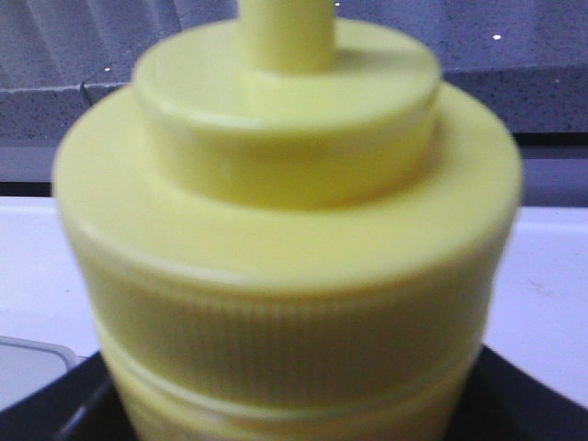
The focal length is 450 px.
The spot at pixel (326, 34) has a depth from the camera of 6.3 centimeters.
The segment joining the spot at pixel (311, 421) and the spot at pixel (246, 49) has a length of 5.4 centimeters.
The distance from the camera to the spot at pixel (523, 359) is 21.0 centimeters.
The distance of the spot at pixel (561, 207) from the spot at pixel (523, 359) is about 14.0 centimeters.
